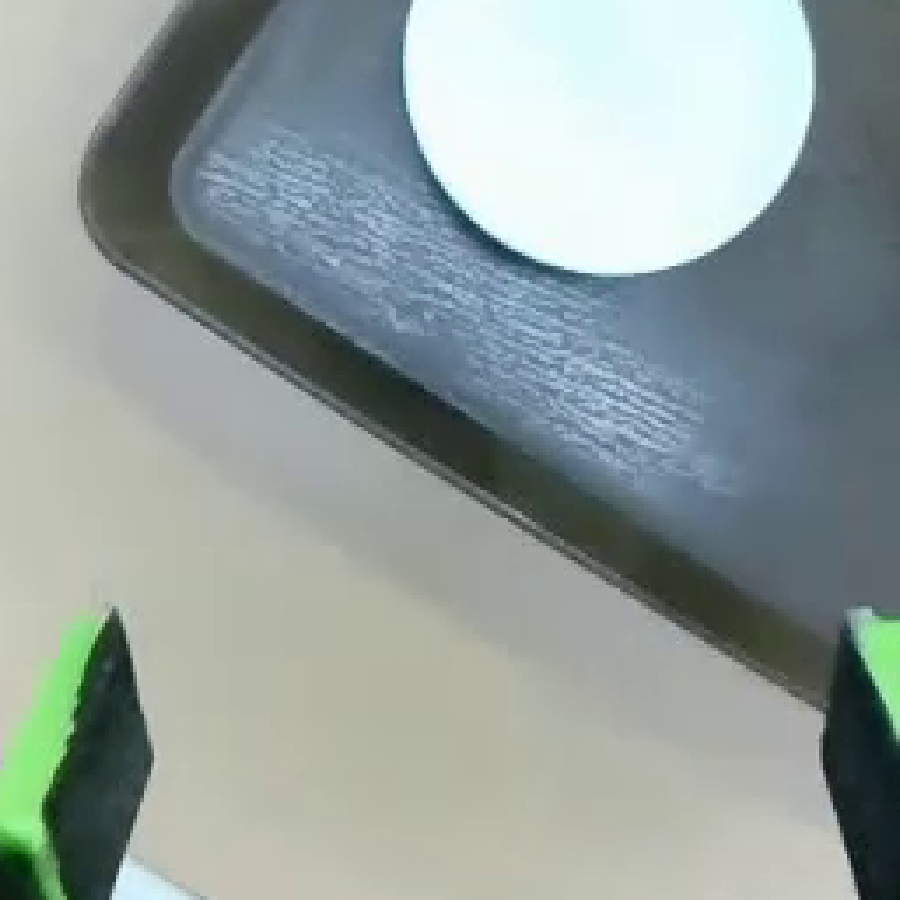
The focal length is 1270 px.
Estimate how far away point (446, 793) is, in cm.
38.3
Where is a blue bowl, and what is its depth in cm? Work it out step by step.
Location: (607, 71)
Endpoints: (404, 70), (814, 70)
Apparent size = 814 − 404 = 410 px
Physical size ≈ 11.3 cm
Depth = focal length × physical size / apparent size = 1270 × 11.3 / 410 = 35.0 cm
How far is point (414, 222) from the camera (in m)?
0.39
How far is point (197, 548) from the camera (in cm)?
38.2
